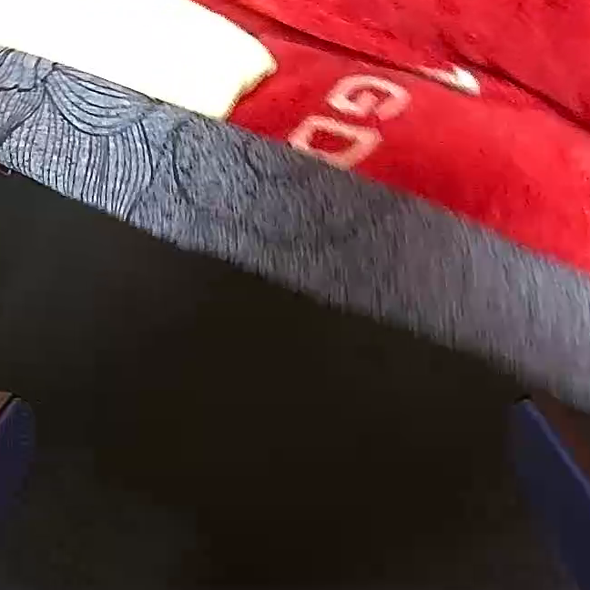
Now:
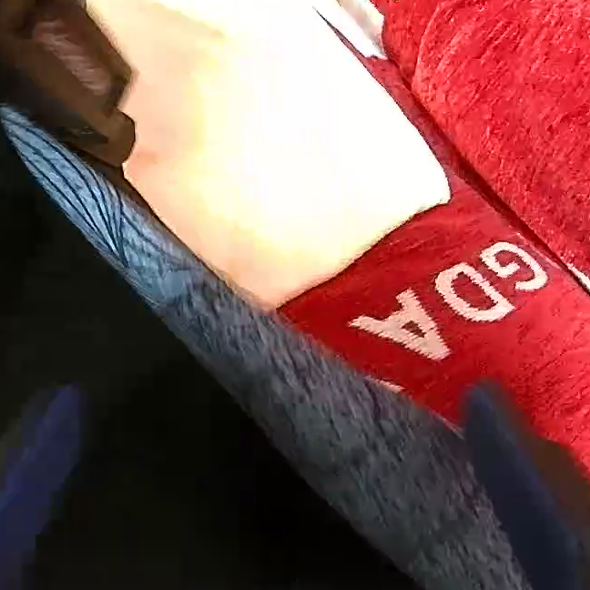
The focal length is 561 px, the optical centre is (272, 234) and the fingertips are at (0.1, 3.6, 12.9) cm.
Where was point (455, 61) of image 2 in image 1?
out of view
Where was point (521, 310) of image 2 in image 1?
[392, 135]
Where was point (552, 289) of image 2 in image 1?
[417, 101]
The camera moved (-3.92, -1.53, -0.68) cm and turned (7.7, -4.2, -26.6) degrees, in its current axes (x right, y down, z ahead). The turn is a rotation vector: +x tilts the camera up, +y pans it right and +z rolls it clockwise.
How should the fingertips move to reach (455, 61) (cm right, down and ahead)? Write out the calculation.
Same point in image 1: out of view, so can't triangulate
Estimated depth ≈ 26.3 cm
Right of the camera ≈ 9.2 cm
Down from the camera ≈ -8.7 cm
Offset = (right, down, depth) - fingertips = (9.2, -8.7, 26.3) - (0.1, 3.6, 12.9) = (9.1, -12.3, 13.4) cm
Between the fingers? no
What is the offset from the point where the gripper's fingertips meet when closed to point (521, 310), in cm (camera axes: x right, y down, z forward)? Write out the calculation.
Same point in image 1: (392, 135)
Lens distortion: too large to triangulate
Estimated depth ≈ 22.4 cm
Right of the camera ≈ 10.7 cm
Down from the camera ≈ 3.3 cm
Offset = (right, down, depth) - fingertips = (10.7, 3.3, 22.4) - (0.1, 3.6, 12.9) = (10.6, -0.3, 9.5) cm
Between the fingers? no
